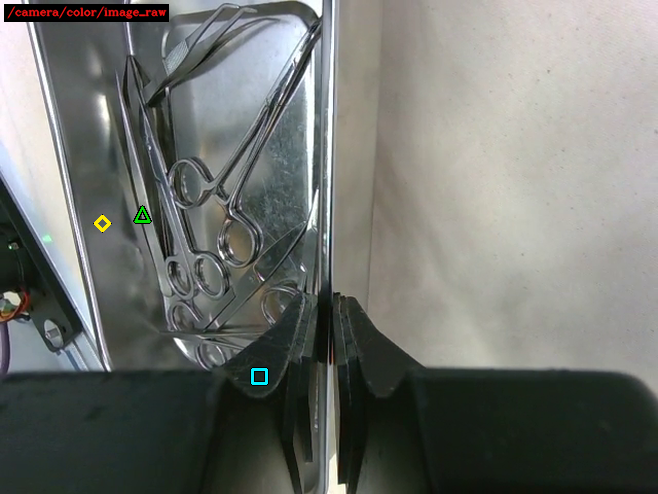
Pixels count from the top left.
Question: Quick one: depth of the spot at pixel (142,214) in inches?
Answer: 8.7

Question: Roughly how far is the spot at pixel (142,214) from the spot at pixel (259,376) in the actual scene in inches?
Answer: 7.0

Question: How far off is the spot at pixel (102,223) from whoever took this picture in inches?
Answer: 8.1

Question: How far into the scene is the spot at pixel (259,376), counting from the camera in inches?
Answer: 2.9

